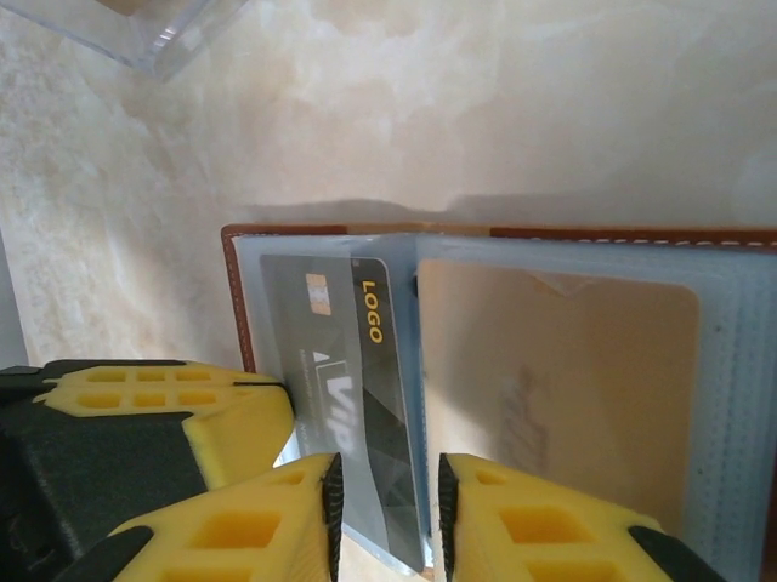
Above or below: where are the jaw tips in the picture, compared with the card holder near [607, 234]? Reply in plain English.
The jaw tips appear below the card holder near [607, 234] in the picture.
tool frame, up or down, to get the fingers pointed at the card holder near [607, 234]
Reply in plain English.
In the tool frame, pointing straight at the card holder near [607, 234] requires the gripper to move up.
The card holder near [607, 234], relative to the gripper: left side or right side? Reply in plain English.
Aligning the TCP with the card holder near [607, 234] requires a shift to the right.
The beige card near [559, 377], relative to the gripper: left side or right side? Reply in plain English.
Aligning the TCP with the beige card near [559, 377] requires a shift to the right.
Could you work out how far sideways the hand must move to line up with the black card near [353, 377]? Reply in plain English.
Centering the tool tip on the black card near [353, 377] calls for a sideways translation of 9 millimeters left.
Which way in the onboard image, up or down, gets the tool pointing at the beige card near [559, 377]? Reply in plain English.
To face the beige card near [559, 377] head-on, the arm should shift in its camera frame up.
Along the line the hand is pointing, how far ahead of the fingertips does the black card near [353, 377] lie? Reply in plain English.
In the gripper's forward direction, the gap from the tips to the black card near [353, 377] measures 34 millimeters.
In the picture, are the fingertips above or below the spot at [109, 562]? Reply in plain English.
The fingertips appear above the spot at [109, 562] in the picture.
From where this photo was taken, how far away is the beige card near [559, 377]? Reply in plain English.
The beige card near [559, 377] is at a depth of 86 millimeters.
